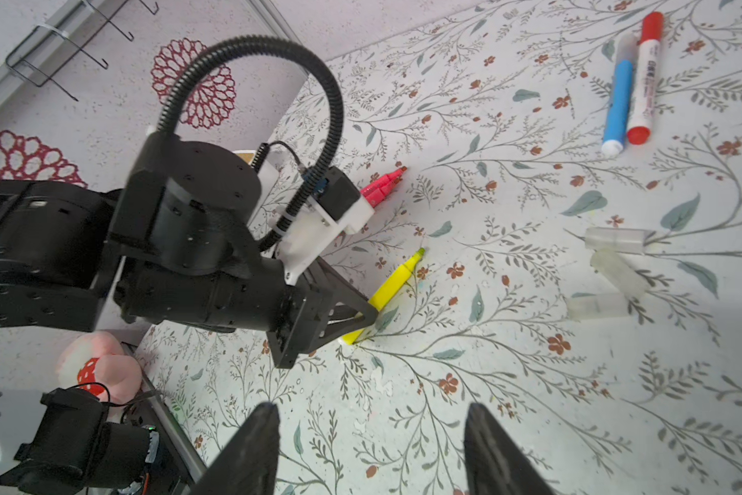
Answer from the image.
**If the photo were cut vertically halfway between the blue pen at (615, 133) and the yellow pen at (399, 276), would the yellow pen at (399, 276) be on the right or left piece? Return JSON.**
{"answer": "left"}

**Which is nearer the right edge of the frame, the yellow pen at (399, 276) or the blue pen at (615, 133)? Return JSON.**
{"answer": "the blue pen"}

